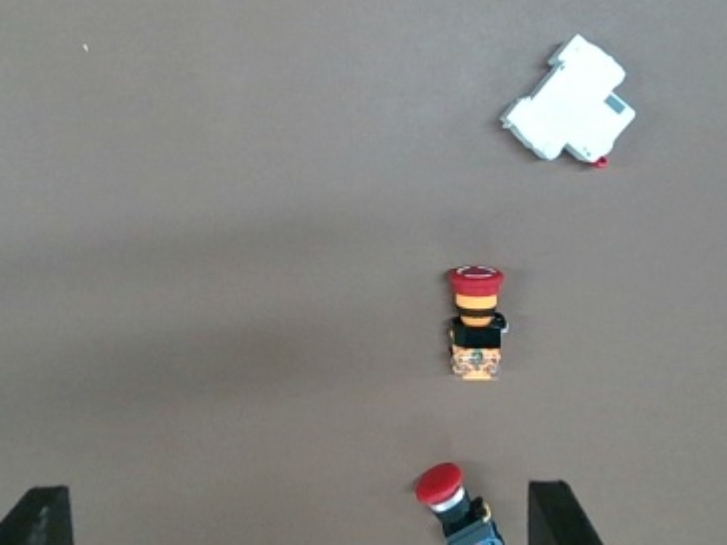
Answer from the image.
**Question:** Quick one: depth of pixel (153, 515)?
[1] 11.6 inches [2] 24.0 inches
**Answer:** 2

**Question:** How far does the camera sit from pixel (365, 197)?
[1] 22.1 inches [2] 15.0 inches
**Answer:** 1

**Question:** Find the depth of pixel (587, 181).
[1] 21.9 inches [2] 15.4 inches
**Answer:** 1

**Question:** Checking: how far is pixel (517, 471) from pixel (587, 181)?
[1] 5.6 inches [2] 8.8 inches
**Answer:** 2

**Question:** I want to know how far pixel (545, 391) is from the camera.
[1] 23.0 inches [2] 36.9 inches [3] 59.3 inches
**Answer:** 1

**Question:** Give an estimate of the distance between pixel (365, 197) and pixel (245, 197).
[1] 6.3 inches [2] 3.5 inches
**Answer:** 2

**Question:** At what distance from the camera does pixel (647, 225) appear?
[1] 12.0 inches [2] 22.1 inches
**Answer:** 2

